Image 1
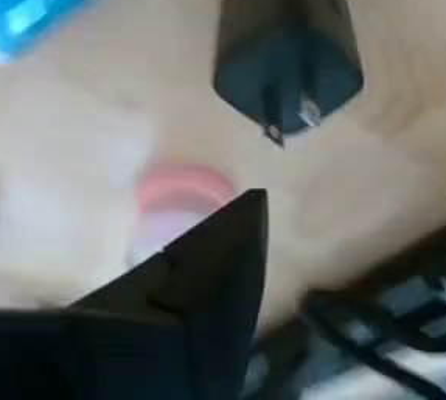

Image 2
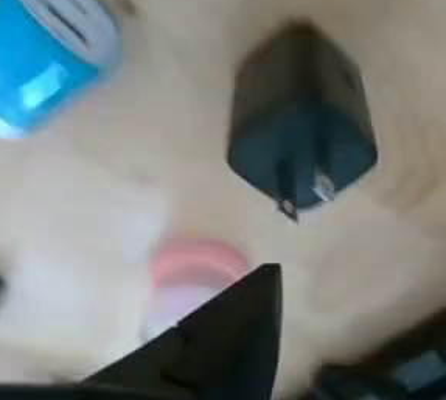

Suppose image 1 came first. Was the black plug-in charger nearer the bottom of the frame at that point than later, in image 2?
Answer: No.
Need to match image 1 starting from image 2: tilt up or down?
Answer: Down.
